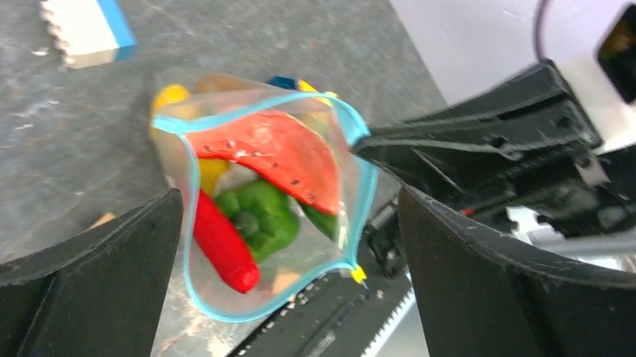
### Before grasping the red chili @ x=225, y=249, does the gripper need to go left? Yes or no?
Yes.

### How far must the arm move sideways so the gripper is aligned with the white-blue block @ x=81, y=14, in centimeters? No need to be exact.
Left: 20 centimeters.

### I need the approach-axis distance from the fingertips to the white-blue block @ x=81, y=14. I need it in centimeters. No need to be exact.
25 centimeters.

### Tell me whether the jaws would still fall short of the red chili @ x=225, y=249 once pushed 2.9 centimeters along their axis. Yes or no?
Yes.

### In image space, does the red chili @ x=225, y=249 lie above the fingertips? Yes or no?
No.

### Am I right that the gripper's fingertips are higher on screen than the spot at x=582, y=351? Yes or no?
Yes.

